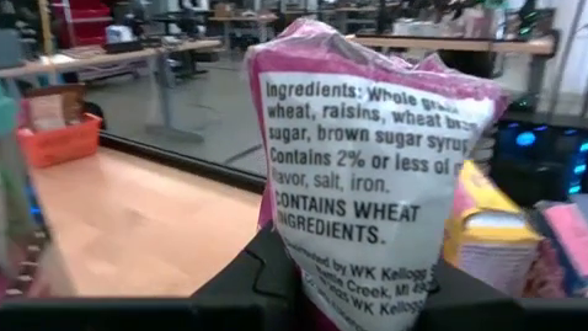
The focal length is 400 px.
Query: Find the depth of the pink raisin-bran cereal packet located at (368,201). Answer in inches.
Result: Roughly 2.2 inches.
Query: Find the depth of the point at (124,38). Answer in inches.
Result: Roughly 102.2 inches.
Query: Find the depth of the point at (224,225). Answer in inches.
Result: Roughly 17.1 inches.
